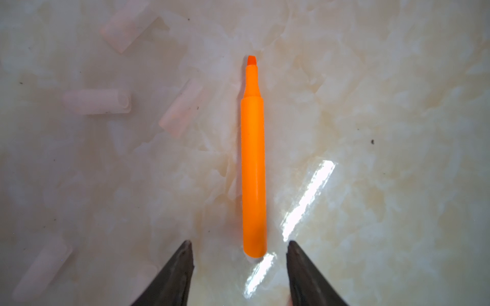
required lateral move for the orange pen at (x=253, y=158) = right
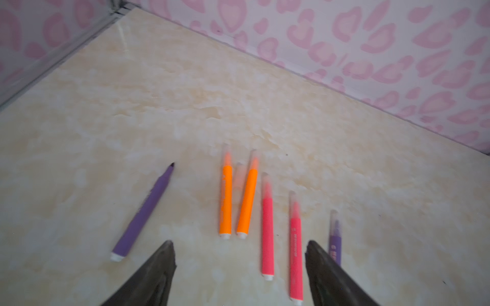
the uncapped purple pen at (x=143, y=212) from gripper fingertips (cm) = 16.7
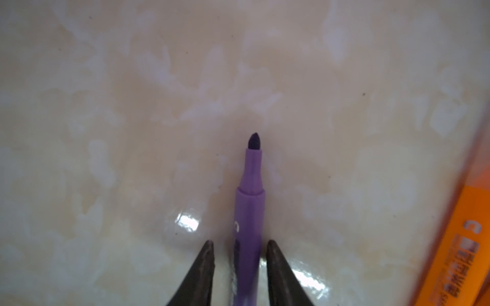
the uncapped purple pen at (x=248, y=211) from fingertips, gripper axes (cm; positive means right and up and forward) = (+0.6, +2.8, -0.1)
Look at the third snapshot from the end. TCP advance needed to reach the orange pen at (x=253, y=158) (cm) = 3.4
